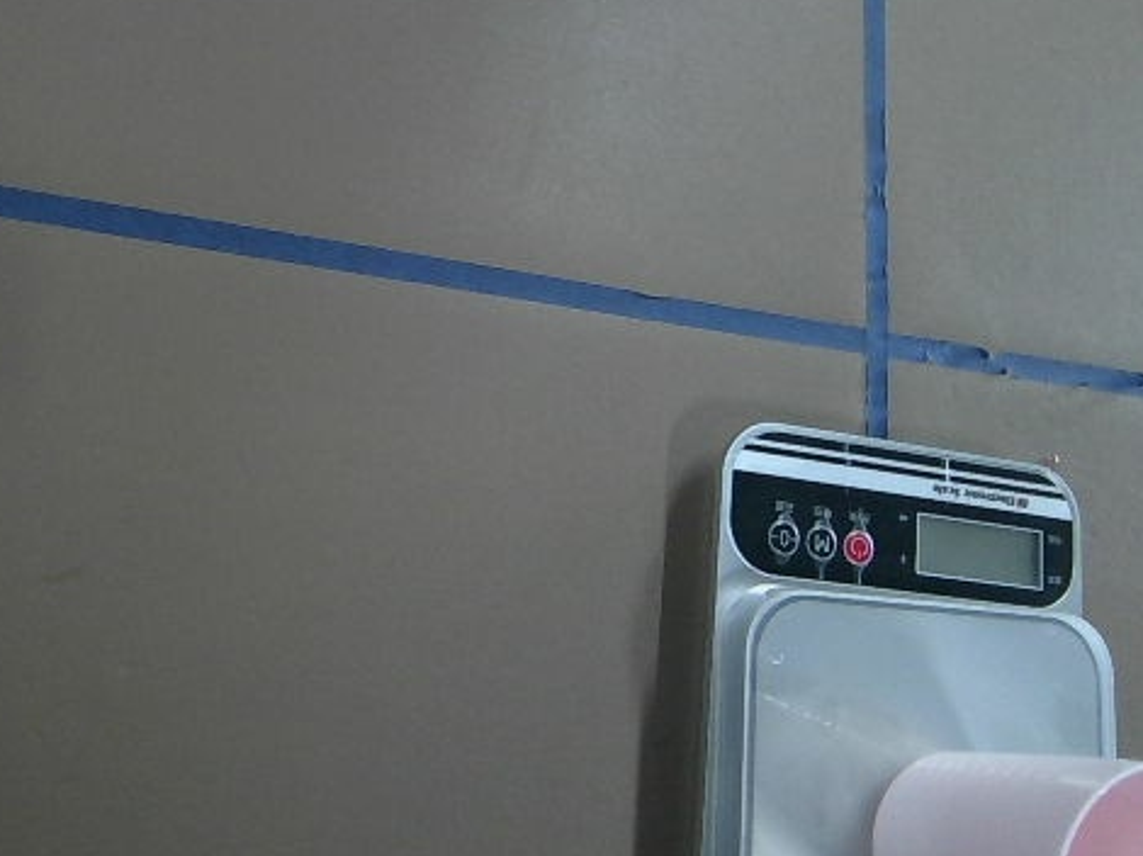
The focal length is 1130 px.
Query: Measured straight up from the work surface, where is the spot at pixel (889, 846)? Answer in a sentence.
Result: It's 4.5 centimetres up.
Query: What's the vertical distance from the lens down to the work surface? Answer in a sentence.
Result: The camera is at 35.3 centimetres.
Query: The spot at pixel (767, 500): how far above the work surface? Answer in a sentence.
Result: Its height is 1.6 centimetres.
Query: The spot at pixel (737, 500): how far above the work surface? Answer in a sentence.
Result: Its height is 1.5 centimetres.
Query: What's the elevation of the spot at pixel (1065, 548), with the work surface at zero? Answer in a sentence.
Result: It's 1.8 centimetres up.
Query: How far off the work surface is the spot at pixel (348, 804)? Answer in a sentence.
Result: Its height is 0.0 centimetres.
